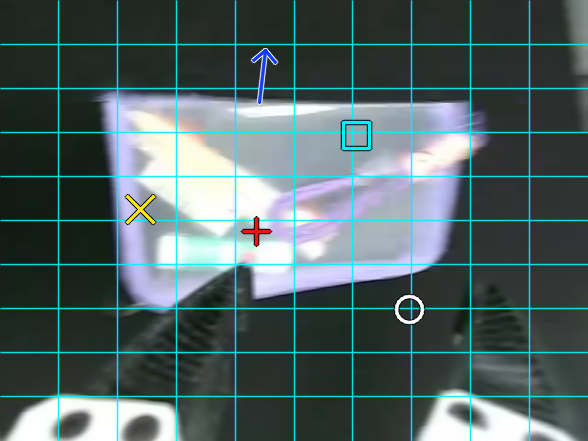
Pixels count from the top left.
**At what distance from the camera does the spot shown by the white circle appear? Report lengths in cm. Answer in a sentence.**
Its depth is about 33.3 cm.

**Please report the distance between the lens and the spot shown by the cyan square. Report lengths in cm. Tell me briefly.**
Around 29.5 cm.

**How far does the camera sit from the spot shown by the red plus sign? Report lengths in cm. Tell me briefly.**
About 28.5 cm.

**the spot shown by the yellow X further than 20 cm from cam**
yep

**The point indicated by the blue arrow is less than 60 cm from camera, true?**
yep

